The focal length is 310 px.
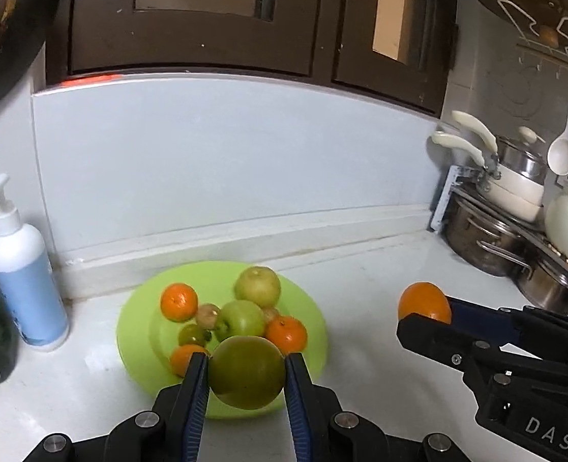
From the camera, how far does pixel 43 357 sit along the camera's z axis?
231 millimetres

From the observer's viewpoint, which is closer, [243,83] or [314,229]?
[243,83]

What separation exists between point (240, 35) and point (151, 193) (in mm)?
244

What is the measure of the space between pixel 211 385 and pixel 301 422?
0.131 feet

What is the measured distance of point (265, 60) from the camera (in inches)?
15.65

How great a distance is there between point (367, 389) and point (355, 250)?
0.28 m

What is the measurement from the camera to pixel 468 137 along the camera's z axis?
59.8cm

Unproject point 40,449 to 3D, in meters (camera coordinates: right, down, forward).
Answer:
(-0.060, 0.052, 0.045)

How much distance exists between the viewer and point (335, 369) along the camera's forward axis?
29.8 cm

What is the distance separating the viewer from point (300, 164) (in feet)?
1.41

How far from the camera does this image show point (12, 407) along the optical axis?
6.71 inches

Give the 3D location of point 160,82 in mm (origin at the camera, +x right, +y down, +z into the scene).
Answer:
(-120, -159, 282)

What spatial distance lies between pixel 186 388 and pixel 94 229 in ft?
0.98

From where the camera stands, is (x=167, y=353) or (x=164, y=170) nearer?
(x=167, y=353)

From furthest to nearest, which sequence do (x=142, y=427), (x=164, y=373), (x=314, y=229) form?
1. (x=314, y=229)
2. (x=164, y=373)
3. (x=142, y=427)

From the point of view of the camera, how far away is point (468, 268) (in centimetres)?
56.5

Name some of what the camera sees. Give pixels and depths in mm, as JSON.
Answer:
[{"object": "lime-green plate", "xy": [303, 307], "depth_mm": 351}, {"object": "green fruit", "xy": [246, 378], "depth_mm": 97}, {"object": "rack", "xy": [504, 221], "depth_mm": 514}, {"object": "white-blue pump bottle", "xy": [24, 267], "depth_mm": 194}]

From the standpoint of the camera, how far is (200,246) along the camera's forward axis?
15.23 inches
